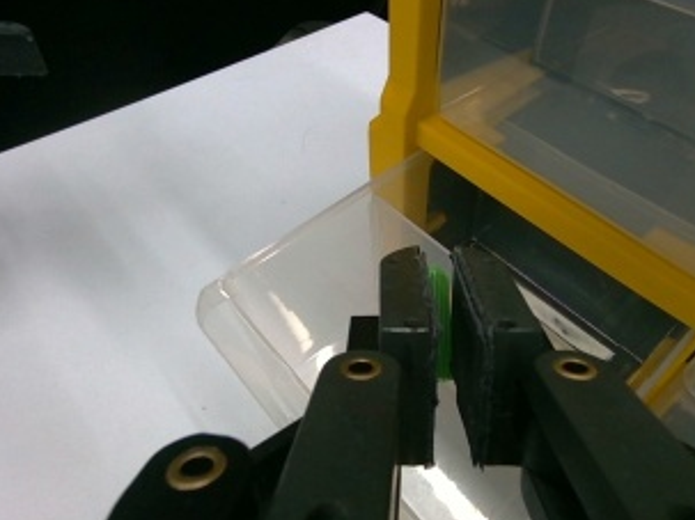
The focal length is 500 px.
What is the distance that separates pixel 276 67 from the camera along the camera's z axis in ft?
1.510

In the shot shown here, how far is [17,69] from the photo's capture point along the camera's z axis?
279 millimetres

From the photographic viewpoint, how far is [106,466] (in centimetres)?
23.9

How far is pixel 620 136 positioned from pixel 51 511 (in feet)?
0.878

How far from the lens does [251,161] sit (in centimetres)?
37.7

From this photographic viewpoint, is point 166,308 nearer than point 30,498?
No

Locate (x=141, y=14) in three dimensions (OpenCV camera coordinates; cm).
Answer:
(-29.3, -35.2, 73.9)

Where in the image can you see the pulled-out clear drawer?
(299, 282)

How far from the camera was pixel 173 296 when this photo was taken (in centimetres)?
30.0

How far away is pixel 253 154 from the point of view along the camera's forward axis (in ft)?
1.254

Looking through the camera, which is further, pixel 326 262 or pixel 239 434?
pixel 239 434

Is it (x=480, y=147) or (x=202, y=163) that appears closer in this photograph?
(x=480, y=147)

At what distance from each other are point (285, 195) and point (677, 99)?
0.865 ft

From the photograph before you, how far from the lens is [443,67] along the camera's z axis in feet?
0.565

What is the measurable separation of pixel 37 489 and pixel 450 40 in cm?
25.6

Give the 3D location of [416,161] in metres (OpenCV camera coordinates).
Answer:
(0.028, -0.040, 0.198)

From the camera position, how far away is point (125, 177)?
1.232ft

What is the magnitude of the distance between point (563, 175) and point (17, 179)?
385 millimetres
